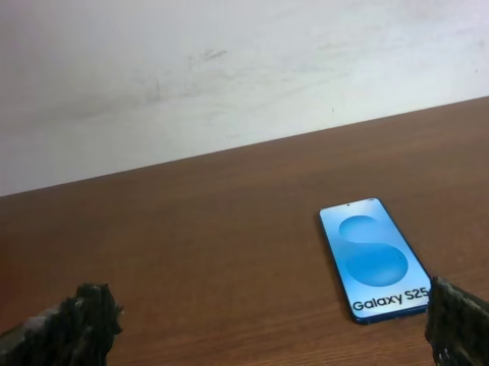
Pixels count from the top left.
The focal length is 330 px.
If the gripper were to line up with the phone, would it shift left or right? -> Right
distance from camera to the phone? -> About 30.1 centimetres
